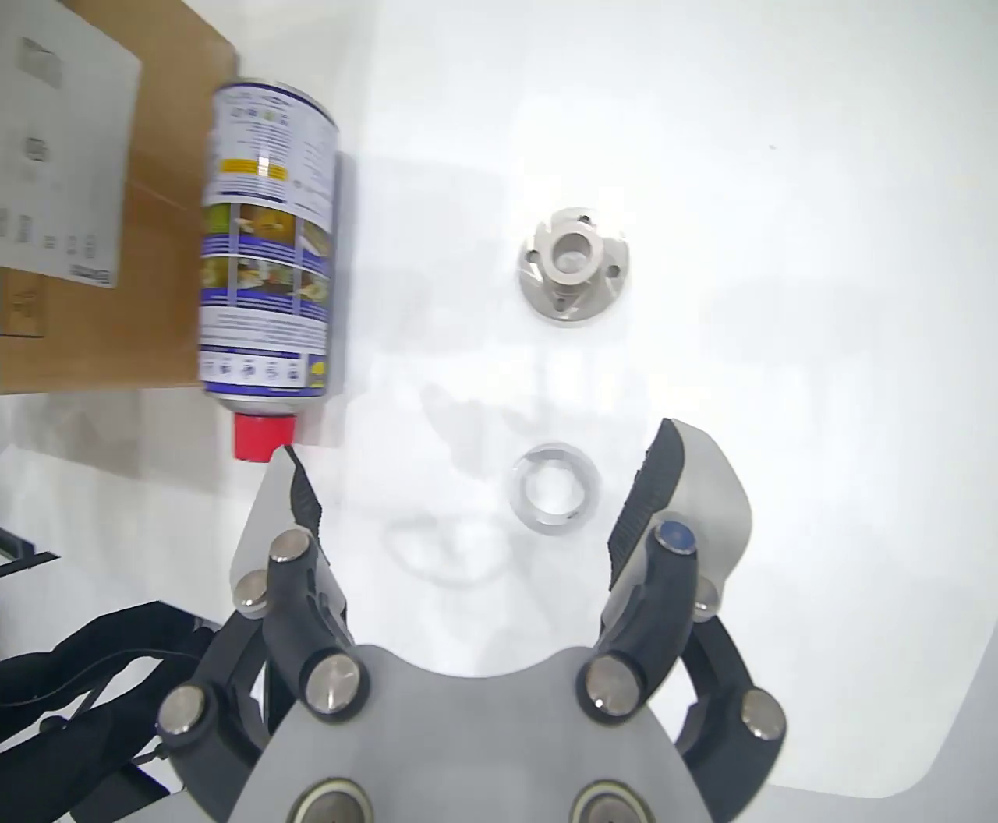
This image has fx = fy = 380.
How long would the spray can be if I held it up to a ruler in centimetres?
Somewhere around 20.0 cm.
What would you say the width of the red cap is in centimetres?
3.2 cm, roughly.
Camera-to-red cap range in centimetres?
The camera is 21.6 cm from the red cap.
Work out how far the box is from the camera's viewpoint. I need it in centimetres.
I'd estimate 21.4 cm.
